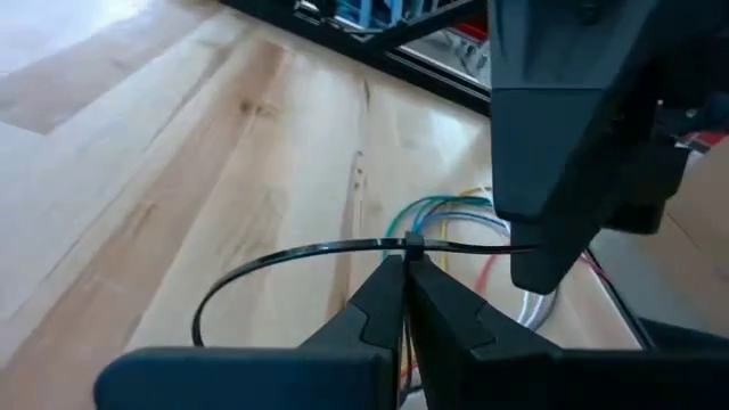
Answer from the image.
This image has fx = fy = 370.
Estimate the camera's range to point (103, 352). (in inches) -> That's 5.3 in.
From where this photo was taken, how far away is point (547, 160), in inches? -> Depth: 3.9 in.
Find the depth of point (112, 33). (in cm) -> Depth: 30.3 cm.
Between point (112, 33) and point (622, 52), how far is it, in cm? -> approx 36.3 cm
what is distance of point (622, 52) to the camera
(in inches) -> The camera is 3.8 in from point (622, 52).
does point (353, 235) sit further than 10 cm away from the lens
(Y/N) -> Y
